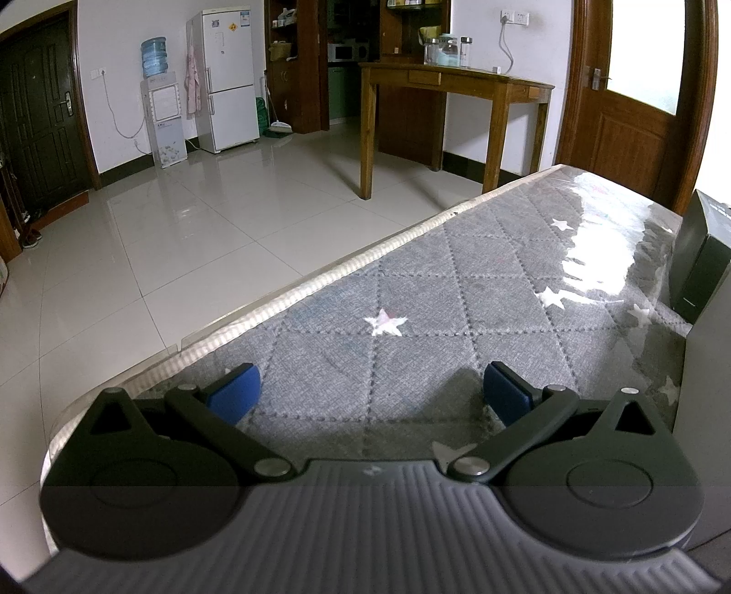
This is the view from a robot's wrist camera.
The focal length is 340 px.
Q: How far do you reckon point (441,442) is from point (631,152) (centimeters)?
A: 223.7 centimetres.
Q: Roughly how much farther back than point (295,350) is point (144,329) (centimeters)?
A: 85.1 centimetres.
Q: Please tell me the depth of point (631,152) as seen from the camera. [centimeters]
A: 150.5 centimetres.
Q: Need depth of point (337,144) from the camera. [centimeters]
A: 284.7 centimetres.
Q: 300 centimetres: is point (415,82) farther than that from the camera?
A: No.
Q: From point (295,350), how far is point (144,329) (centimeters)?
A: 116.6 centimetres.
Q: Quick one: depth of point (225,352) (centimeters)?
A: 16.7 centimetres.
